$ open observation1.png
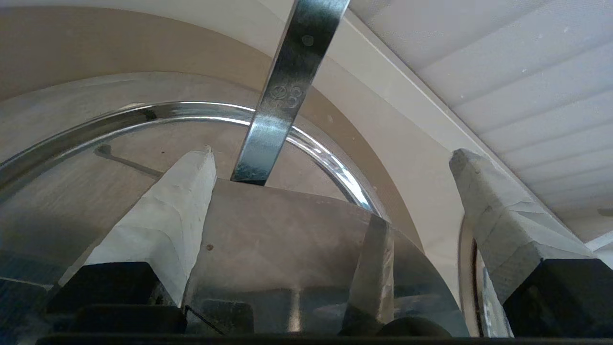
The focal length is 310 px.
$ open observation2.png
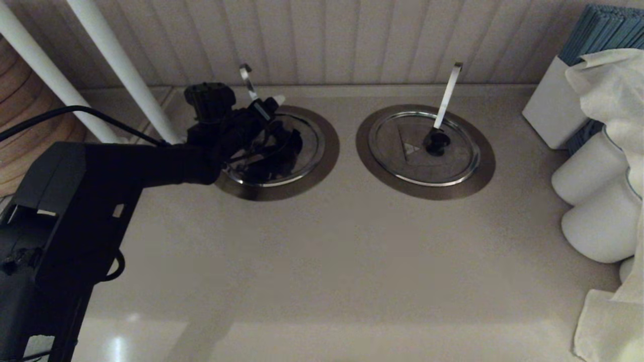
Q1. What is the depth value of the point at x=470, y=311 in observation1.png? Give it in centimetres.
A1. 28.5

